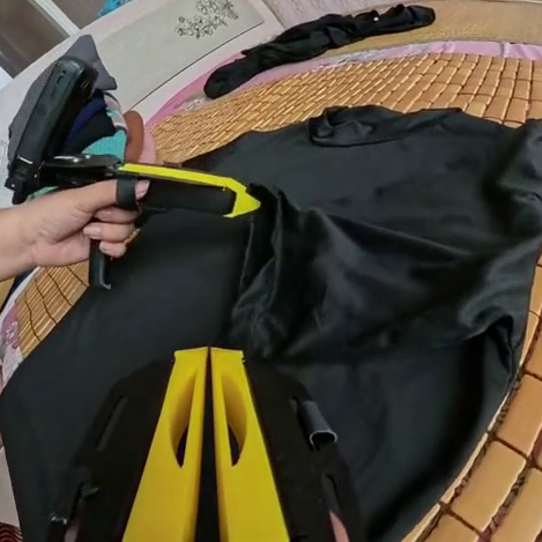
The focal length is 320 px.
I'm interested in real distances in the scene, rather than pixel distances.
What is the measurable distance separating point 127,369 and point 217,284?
12.2 cm

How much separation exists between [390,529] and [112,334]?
1.075ft

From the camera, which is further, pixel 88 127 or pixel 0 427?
pixel 88 127

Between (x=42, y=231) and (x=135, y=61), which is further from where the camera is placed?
(x=135, y=61)

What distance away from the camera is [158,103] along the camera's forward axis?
1.433 m

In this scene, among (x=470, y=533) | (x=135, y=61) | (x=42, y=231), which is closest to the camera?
(x=470, y=533)

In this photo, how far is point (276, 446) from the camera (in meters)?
0.072

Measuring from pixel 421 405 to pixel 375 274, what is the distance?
0.106 m

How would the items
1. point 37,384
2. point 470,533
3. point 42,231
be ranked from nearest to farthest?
point 470,533
point 42,231
point 37,384

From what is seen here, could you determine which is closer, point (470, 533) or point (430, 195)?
point (470, 533)

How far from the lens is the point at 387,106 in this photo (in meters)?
0.449

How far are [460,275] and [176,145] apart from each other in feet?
2.677

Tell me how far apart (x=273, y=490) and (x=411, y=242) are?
0.231 meters

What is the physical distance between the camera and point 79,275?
1.715ft

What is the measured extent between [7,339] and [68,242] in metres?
0.517

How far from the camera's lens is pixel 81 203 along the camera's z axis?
0.239 m

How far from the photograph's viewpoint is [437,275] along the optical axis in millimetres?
216

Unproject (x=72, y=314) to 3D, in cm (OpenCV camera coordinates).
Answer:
(-29.2, 5.4, 41.7)

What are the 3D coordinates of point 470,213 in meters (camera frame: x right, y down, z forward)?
(0.164, -0.054, 0.247)

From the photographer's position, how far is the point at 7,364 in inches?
18.50

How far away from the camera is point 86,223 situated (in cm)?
25.7

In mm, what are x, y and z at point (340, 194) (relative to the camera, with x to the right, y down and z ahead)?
(73, -81, 343)

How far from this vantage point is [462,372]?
0.537 ft
